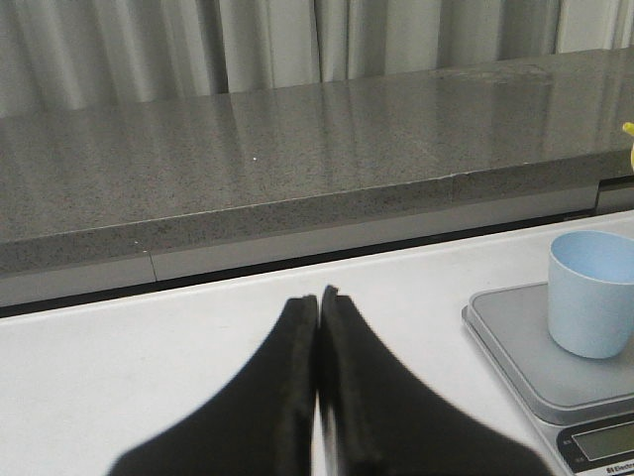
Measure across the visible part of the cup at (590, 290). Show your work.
True size: about 10.1 cm
Edge pixels: (590, 231), (590, 357)
Size in the image = 357 - 231 = 126 px
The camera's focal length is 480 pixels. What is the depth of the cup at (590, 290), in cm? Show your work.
Depth = focal length * true size / size in the image = 480 * 10.1 / 126 = 38.5 cm
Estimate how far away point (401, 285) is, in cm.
55.7
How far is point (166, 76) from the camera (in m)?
1.103
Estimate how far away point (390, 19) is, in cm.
116.4
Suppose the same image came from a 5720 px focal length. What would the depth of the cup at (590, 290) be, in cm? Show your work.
Depth = focal length * true size / size in the image = 5720 * 10.1 / 126 = 458.5 cm
